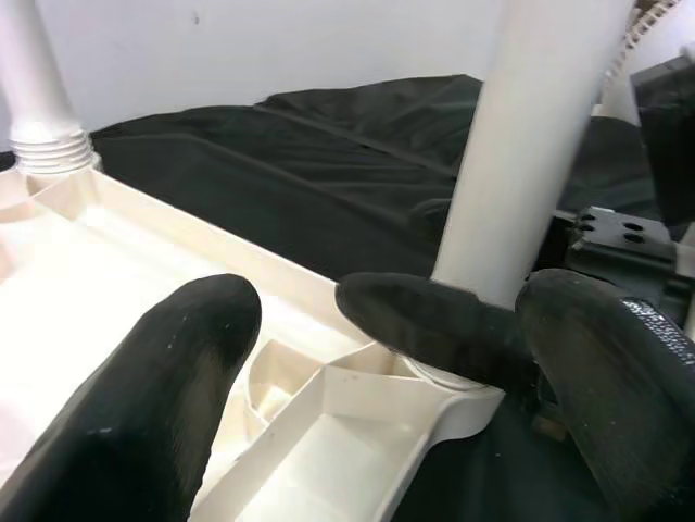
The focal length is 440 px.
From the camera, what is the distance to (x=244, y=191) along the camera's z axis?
14.27 inches

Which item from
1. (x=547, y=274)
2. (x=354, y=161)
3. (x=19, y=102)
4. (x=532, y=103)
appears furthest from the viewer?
(x=354, y=161)

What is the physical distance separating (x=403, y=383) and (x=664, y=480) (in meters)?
0.146

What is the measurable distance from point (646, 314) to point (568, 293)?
16 mm

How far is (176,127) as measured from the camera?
1.499 ft

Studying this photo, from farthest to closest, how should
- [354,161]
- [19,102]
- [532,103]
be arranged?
[354,161]
[19,102]
[532,103]

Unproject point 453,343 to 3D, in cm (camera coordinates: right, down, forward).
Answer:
(4.1, 3.2, 17.3)

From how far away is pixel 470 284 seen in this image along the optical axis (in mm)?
188

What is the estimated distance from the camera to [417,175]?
430mm

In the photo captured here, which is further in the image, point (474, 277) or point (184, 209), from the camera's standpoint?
point (184, 209)

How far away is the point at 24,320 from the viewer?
20.8 cm

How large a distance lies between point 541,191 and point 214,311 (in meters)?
0.137

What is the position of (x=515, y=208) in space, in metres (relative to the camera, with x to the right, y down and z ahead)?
(0.065, -0.021, 0.172)

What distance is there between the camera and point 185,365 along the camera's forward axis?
6.7cm

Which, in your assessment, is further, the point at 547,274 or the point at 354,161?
the point at 354,161

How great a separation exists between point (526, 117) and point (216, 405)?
0.142 meters

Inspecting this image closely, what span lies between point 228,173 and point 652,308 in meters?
0.355

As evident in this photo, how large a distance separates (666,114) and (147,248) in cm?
25.6

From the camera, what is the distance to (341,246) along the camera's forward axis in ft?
1.047

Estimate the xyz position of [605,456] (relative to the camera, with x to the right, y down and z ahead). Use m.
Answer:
(0.042, 0.032, 0.072)

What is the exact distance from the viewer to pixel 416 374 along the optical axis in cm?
20.6

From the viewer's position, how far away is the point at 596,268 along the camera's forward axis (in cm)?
15.3

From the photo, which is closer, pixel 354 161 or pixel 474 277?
pixel 474 277
